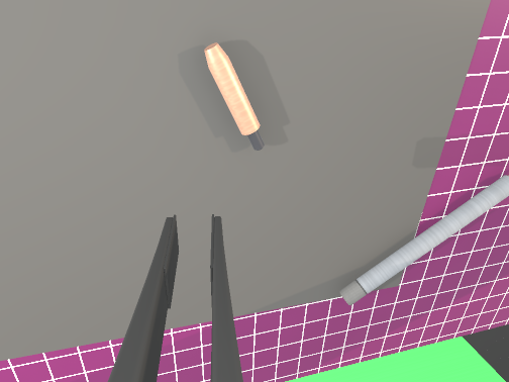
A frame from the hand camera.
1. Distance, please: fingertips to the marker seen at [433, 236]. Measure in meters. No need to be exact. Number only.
0.18
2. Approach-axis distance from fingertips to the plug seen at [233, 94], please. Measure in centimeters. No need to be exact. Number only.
6
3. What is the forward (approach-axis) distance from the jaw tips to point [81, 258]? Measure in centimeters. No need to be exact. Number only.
5
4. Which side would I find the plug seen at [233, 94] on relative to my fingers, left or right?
right
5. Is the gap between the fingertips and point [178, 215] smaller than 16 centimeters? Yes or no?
Yes.
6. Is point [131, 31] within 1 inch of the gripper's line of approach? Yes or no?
No.
